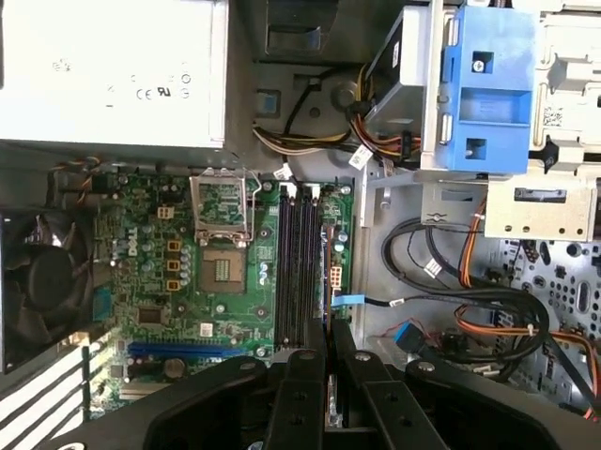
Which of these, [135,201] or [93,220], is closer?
[93,220]

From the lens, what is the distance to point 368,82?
29.9 cm

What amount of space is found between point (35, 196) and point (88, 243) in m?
0.050

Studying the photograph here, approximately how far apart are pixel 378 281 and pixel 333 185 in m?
0.106

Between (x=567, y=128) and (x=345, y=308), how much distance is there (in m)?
0.227

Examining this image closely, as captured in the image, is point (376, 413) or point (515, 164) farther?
point (515, 164)

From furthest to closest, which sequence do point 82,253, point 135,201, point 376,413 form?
point 135,201 > point 82,253 > point 376,413

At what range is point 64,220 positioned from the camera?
0.846 feet

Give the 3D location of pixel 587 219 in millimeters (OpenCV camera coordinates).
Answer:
(157, -5, 202)

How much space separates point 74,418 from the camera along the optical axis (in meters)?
0.339

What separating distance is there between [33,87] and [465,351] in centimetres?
37.3

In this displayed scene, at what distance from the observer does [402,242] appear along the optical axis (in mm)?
363

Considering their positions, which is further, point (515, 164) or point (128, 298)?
point (128, 298)

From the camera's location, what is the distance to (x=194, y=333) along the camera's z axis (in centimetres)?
35.3

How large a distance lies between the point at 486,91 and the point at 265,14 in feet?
0.441

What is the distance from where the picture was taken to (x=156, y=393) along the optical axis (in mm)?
94

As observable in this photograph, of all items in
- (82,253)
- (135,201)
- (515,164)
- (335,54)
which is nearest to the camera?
(515,164)

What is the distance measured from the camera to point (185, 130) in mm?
197

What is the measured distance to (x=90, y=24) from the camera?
0.192 meters

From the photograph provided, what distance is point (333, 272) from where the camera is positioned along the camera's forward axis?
0.348 meters

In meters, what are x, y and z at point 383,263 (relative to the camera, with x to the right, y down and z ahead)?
(0.081, 0.034, 0.364)

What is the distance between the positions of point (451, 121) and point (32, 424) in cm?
36.2

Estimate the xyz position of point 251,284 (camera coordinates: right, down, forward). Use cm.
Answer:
(-4.7, 5.2, 35.0)
